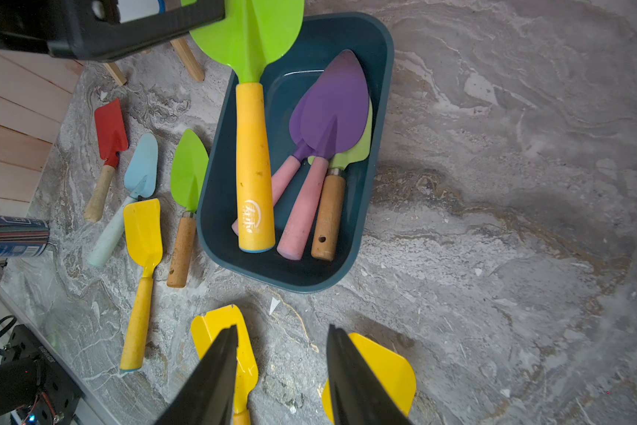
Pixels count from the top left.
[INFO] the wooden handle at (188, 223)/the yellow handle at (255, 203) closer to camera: The yellow handle
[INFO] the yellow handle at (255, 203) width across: 0.021m
